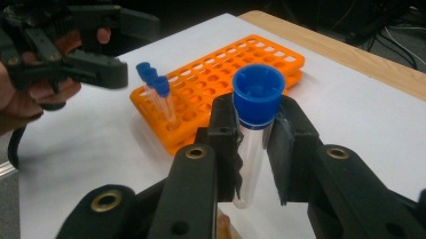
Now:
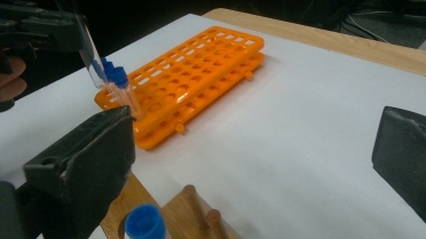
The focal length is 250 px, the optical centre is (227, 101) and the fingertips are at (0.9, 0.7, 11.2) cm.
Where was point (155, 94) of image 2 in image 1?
[190, 101]
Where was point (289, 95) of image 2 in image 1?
[324, 121]
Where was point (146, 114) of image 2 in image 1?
[180, 122]
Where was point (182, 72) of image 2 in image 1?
[219, 81]
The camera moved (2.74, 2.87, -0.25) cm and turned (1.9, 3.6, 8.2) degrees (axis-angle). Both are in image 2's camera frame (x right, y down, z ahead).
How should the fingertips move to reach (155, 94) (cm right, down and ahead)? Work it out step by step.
In image 1: (190, 101)
Lens distortion: small
Without the rotation = (190, 101) rotated by (-1.9, -3.6, -8.2) degrees = (175, 116)
Disparity in y = 116 − 94 = 22 px
Pixels from centre = 116 − 101 = 15 px
Depth = (focal length × move down − pixels from centre × move ahead) ÷ disparity = (250 × 2.87 − 15 × (-0.25)) ÷ 22 = (717.5 − (-3.75)) ÷ 22 = 721.25 ÷ 22 = 32.8 cm
Right of the camera = (x − centre x) × depth ÷ focal length = (155 − 227) × 32.8 ÷ 250 = -9.4 cm
Down from the camera = (y − centre y) × depth ÷ focal length = (94 − 101) × 32.8 ÷ 250 = -0.9 cm
From the fingertips = (right, down, depth) − fingertips = (-9.4, -0.9, 32.8) − (0.9, 0.7, 11.2) = (-10.3, -1.6, 21.6) cm
Is that point where the fingertips would close? no
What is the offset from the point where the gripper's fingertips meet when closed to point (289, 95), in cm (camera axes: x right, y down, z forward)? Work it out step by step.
In image 1: (324, 121)
Lens distortion: small
Without the rotation = (324, 121) rotated by (-1.9, -3.6, -8.2) degrees = (309, 116)
Disparity in y = 116 − 95 = 21 px
Pixels from centre = 116 − 101 = 15 px
Depth = (focal length × move down − pixels from centre × move ahead) ÷ disparity = (250 × 2.87 − 15 × (-0.25)) ÷ 21 = (717.5 − (-3.75)) ÷ 21 = 721.25 ÷ 21 = 34.3 cm
Right of the camera = (x − centre x) × depth ÷ focal length = (289 − 227) × 34.3 ÷ 250 = 8.5 cm
Down from the camera = (y − centre y) × depth ÷ focal length = (95 − 101) × 34.3 ÷ 250 = -0.8 cm
From the fingertips = (right, down, depth) − fingertips = (8.5, -0.8, 34.3) − (0.9, 0.7, 11.2) = (7.6, -1.5, 23.1) cm
Is that point where the fingertips would close? no
